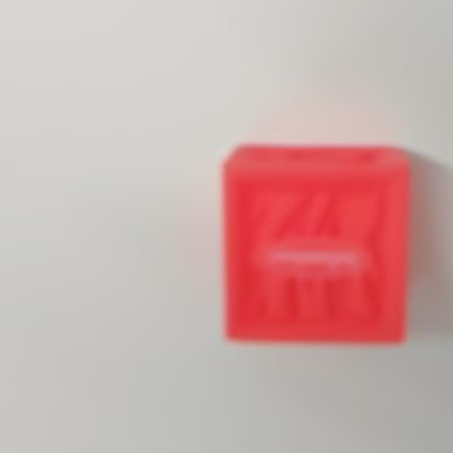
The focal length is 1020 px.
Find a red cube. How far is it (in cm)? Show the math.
Position in the image: (316, 217)
Edges: (227, 243), (405, 243)
Size in pixels = 405 - 227 = 178 px
True size ≈ 5.1 cm
Depth = focal length · true size / size in pixels = 1020 · 5.1 / 178 = 29.2 cm
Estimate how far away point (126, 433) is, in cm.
36.6
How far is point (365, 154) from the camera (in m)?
0.318
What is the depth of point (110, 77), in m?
0.332
